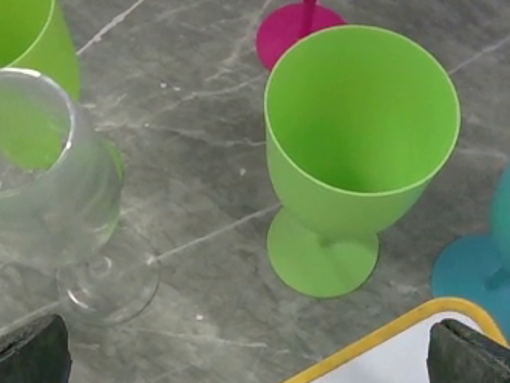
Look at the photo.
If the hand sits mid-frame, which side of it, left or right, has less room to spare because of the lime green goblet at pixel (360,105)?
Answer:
right
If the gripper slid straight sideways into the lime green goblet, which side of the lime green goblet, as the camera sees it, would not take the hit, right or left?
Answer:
right
